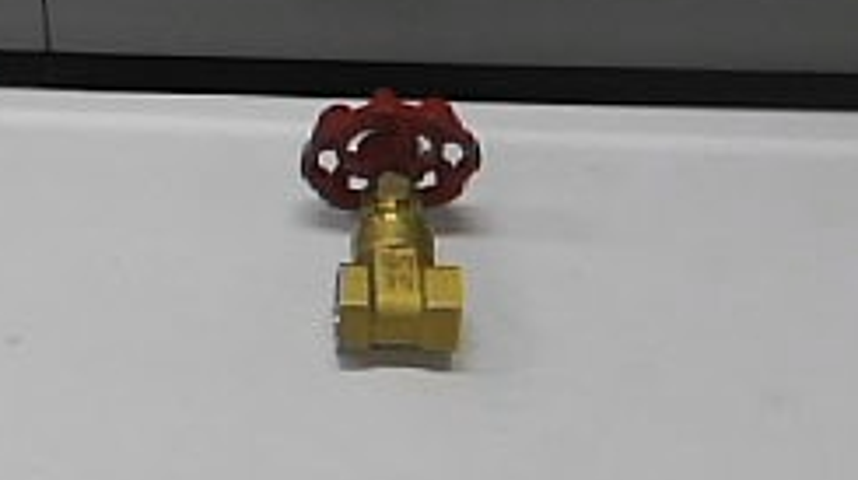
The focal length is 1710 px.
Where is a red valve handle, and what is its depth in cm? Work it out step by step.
Location: (376, 138)
Opposite edges: (302, 151), (476, 144)
Span in pixels = √((476 − 302)² + (151 − 144)²) = 174 px
True span ≈ 5.1 cm
Depth = focal length × true span ÷ span in pixels = 1710 × 5.1 ÷ 174 = 50.1 cm
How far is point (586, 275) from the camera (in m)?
0.51
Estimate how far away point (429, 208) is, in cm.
52.6
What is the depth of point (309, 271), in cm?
50.3
